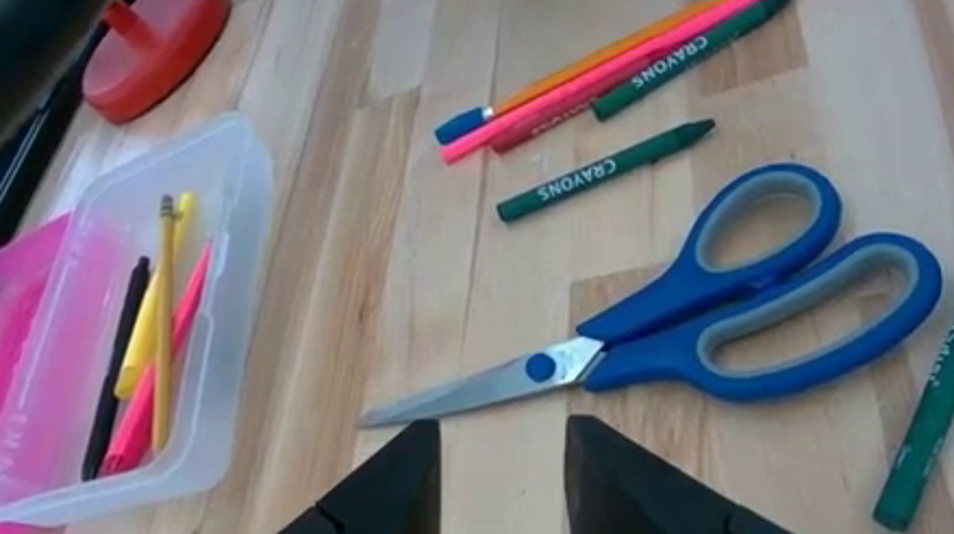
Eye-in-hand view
**Suppose another picture is butted against this photo's left edge. Is the green crayon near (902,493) nearer that shared border than the opposite edge? Return JSON.**
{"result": "no"}

**When listing objects in order starting from the image's right edge, does the green crayon come after or before the gripper? Return JSON.**
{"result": "before"}

